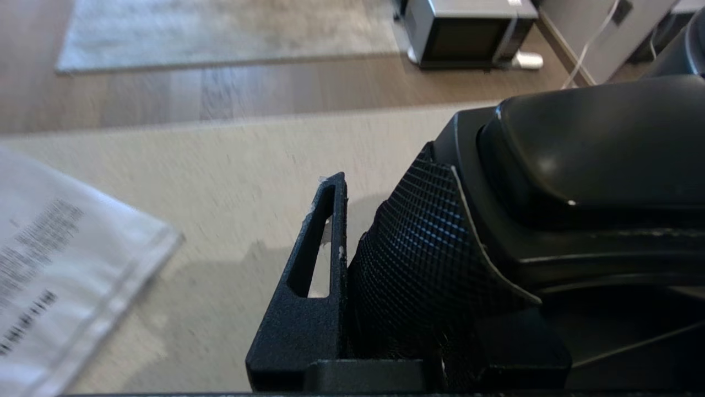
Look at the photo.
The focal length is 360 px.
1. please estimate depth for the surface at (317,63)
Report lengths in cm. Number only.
170
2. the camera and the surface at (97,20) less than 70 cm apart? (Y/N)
N
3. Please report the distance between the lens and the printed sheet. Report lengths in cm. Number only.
29
